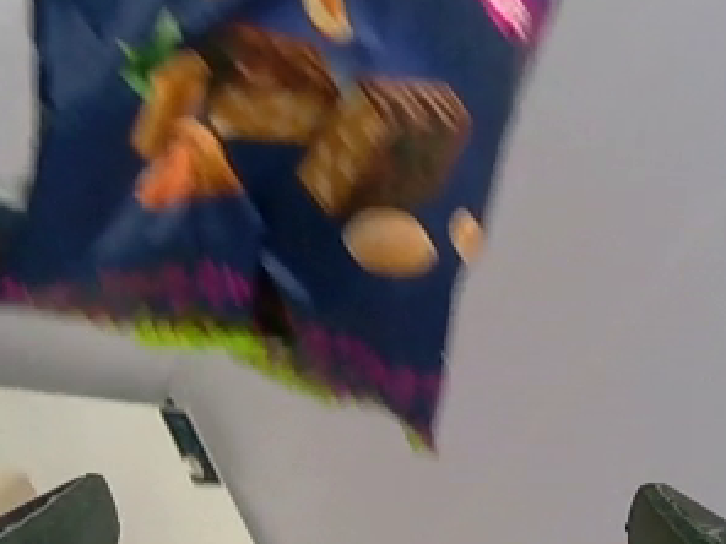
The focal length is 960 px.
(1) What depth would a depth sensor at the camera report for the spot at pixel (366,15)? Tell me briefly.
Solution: Approximately 23.4 cm.
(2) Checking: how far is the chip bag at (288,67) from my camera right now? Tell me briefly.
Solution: 22.8 cm or so.
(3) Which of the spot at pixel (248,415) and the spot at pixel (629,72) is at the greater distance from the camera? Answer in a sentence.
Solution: The farther one is the spot at pixel (248,415).
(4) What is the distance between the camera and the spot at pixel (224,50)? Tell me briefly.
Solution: Depth: 22.1 cm.
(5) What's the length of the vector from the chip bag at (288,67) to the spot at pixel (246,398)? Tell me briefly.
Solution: 77.6 cm
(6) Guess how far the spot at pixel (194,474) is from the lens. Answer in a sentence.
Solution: The camera is 95.9 cm from the spot at pixel (194,474).
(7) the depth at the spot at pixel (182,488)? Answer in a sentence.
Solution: It's roughly 92.6 cm from the lens.
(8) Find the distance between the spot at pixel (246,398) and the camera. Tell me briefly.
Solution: Approximately 97.6 cm.
